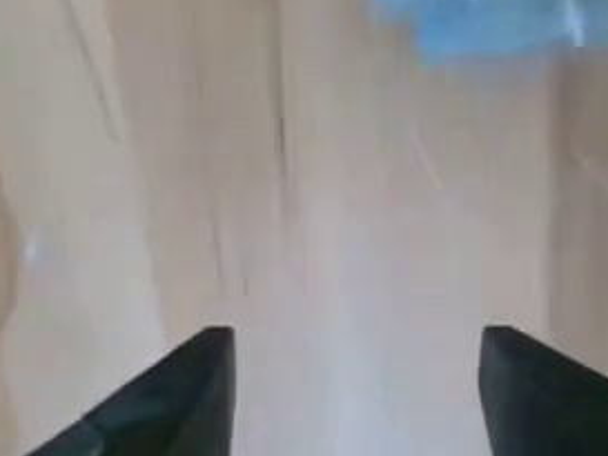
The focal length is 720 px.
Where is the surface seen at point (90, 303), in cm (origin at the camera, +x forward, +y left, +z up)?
(17.0, 5.0, -1.8)

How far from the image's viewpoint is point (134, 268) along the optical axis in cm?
16.5

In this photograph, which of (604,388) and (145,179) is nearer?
(604,388)

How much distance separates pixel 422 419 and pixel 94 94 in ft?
0.343

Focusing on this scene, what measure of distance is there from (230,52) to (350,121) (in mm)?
28

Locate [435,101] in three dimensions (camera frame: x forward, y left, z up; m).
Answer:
(0.144, -0.026, 0.025)

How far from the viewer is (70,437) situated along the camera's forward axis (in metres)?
0.068

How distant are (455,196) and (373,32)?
0.038 meters

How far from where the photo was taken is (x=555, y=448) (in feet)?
0.267

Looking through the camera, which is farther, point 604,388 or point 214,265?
point 214,265

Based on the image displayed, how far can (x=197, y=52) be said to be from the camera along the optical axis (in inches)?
5.76

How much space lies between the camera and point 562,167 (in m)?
0.144

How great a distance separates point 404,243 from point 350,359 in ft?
0.103

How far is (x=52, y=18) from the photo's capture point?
147 millimetres

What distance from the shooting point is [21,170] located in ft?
0.526

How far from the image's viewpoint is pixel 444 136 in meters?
0.146

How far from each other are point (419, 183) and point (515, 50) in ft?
0.105

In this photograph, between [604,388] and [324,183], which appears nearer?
[604,388]

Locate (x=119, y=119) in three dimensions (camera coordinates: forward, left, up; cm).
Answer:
(15.3, 3.9, 2.3)

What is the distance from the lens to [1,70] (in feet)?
0.500

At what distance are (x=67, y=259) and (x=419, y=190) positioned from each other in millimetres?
82
